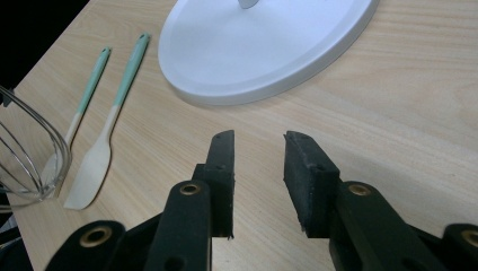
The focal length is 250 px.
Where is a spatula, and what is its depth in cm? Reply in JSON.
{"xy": [106, 136], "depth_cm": 24.2}
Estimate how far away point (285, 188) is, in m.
0.146
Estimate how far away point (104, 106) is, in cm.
27.4
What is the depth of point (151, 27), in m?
0.305
